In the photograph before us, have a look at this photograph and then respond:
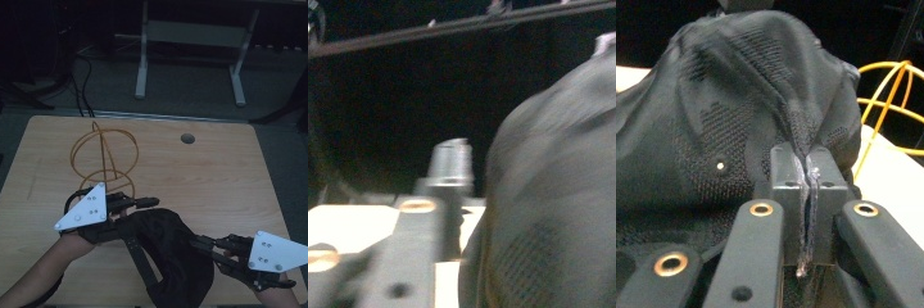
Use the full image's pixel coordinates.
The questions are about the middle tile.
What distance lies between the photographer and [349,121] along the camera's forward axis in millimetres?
1263

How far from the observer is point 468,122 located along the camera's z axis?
1.101 meters

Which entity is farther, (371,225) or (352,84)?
(352,84)

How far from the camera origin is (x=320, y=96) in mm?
1251

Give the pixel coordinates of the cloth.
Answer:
(605, 180)

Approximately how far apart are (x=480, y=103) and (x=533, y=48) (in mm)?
266

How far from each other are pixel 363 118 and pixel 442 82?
416 mm

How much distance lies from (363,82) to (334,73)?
0.472 ft

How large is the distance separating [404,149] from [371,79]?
0.329 metres

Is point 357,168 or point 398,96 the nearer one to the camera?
point 398,96

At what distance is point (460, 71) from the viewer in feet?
3.394

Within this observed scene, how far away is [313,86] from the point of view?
123.7 cm

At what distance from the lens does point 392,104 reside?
3.834 feet

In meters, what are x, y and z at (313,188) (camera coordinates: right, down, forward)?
(-0.783, 0.180, 1.450)

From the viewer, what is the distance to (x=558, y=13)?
86.2 centimetres

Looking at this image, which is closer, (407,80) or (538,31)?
(538,31)

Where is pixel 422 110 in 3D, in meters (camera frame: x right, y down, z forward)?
(-0.161, -0.176, 1.140)

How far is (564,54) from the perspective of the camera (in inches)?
36.29
